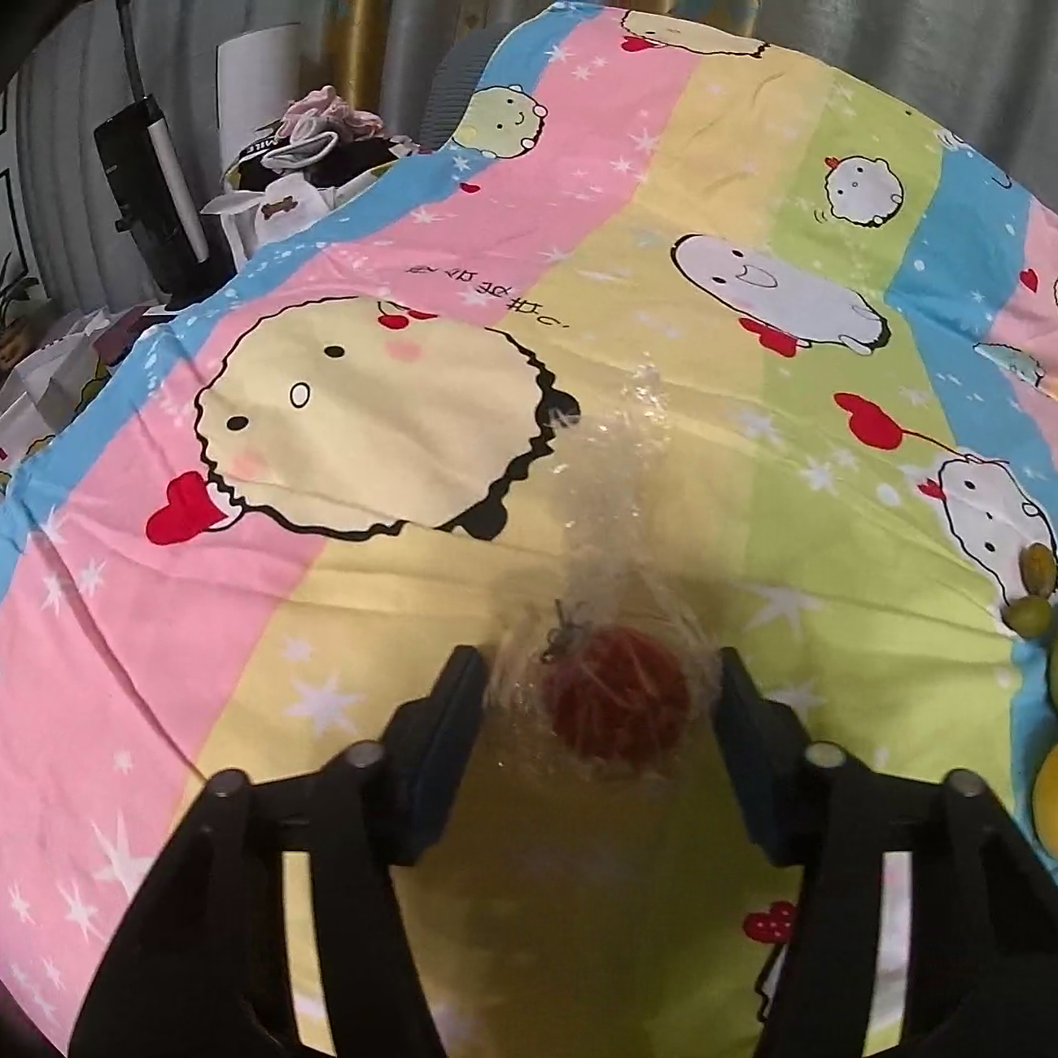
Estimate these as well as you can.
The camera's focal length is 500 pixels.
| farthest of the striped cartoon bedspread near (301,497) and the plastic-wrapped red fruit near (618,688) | The striped cartoon bedspread |
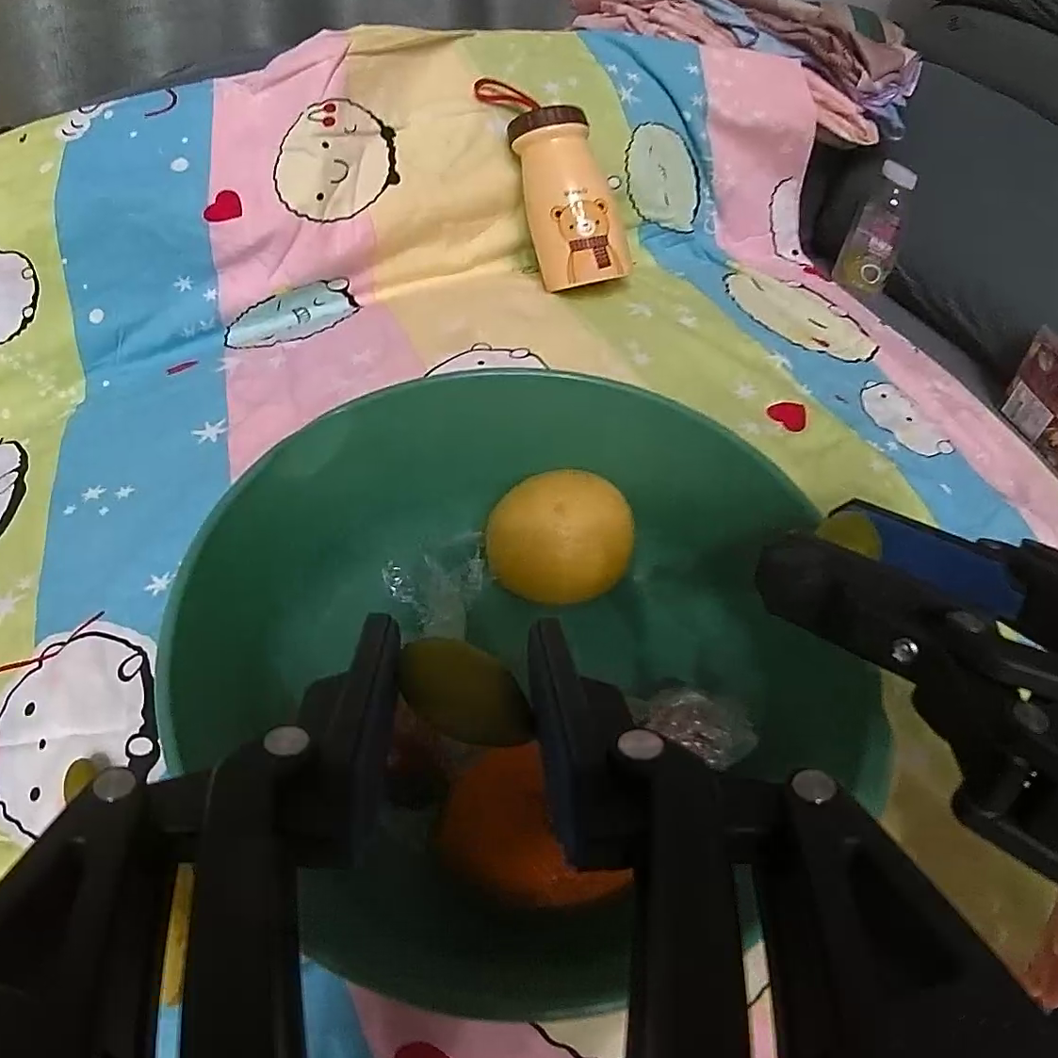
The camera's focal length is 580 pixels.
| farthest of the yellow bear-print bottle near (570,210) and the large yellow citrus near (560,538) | The yellow bear-print bottle |
